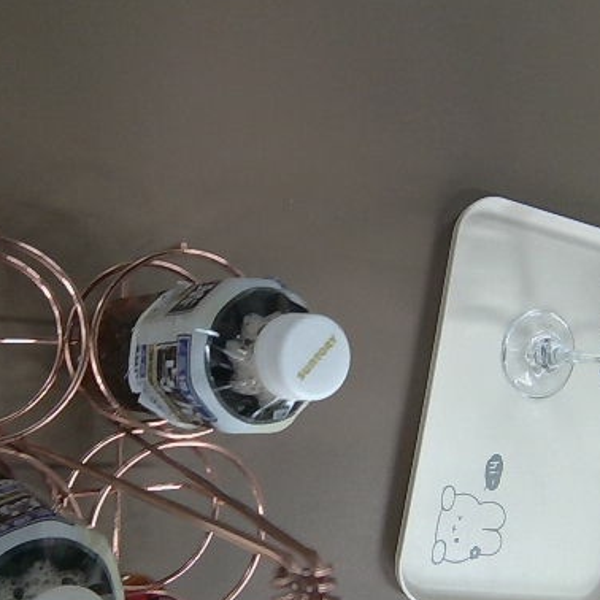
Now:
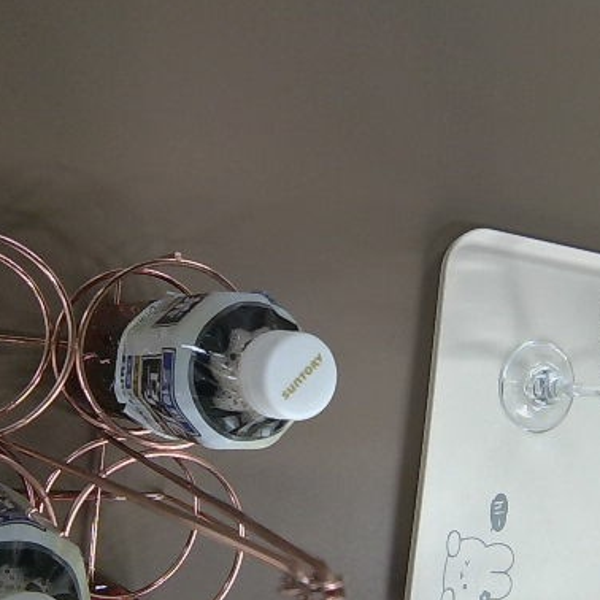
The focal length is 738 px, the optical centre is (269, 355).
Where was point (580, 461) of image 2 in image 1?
[575, 430]
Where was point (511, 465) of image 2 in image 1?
[509, 429]
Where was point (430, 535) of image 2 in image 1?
[426, 489]
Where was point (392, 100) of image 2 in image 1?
[416, 68]
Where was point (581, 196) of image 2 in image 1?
[594, 174]
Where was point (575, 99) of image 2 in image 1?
[594, 79]
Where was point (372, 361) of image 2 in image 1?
[381, 317]
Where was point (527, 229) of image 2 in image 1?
[539, 202]
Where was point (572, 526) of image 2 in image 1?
[564, 492]
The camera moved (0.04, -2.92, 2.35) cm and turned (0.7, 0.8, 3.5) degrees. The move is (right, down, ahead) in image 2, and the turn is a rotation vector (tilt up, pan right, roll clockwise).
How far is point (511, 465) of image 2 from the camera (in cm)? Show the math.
In image 1: (509, 429)
Lens distortion: small
Without the rotation = (509, 429) rotated by (-0.7, -0.8, -3.5) degrees = (502, 423)
Parallax in y = 423 - 465 = -42 px
Pixels from centre = 423 - 355 = 68 px
Depth = (focal length * move down - pixels from centre * move ahead) / parallax = (738 * (-2.92) - 68 * 2.35) / (-42) = (-2154.96 - 159.8) / (-42) = -2314.76 / (-42) = 55.1 cm
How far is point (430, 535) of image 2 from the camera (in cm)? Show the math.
In image 1: (426, 489)
Lens distortion: small
Without the rotation = (426, 489) rotated by (-0.7, -0.8, -3.5) degrees = (424, 488)
Parallax in y = 488 - 535 = -47 px
Pixels from centre = 488 - 355 = 133 px
Depth = (focal length * move down - pixels from centre * move ahead) / parallax = (738 * (-2.92) - 133 * 2.35) / (-47) = (-2154.96 - 312.55) / (-47) = -2467.51 / (-47) = 52.5 cm
